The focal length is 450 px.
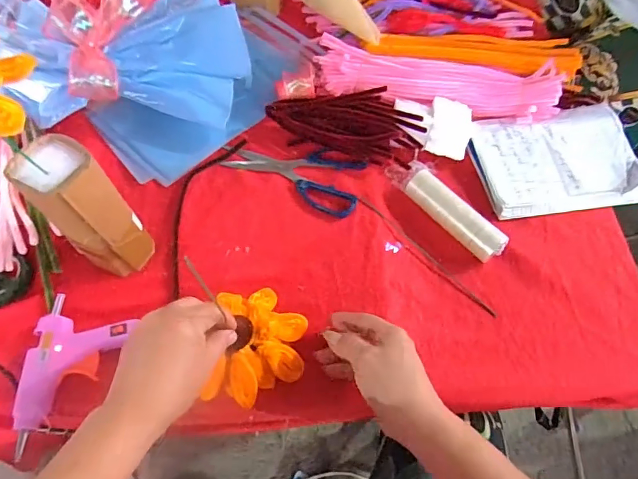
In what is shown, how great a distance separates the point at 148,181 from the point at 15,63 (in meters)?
0.264

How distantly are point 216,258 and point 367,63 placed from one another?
0.306m

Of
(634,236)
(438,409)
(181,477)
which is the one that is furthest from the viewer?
(634,236)

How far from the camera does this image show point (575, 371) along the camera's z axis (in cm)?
44.8

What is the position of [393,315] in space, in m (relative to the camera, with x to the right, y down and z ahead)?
(0.077, 0.079, 0.463)

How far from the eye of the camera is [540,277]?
0.495 metres

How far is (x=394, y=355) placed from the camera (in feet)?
1.152

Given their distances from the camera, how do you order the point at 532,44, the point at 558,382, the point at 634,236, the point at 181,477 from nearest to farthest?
the point at 558,382
the point at 532,44
the point at 181,477
the point at 634,236

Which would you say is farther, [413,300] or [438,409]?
[413,300]

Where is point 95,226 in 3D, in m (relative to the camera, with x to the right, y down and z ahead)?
(-0.198, -0.011, 0.403)

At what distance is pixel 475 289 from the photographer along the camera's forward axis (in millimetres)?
487

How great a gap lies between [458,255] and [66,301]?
1.359 feet

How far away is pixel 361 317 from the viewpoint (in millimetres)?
403

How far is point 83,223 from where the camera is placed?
0.394 m

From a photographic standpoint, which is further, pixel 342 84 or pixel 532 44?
pixel 532 44

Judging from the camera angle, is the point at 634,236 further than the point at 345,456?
Yes

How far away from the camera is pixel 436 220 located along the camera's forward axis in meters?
0.513

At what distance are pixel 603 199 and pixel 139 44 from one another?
57.4cm

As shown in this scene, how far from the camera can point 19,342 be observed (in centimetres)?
44.8

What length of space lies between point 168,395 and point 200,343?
1.70 inches

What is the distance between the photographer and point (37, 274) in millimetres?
467

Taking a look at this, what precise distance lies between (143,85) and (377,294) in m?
0.360

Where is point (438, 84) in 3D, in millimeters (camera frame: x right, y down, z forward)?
(153, -197, 574)
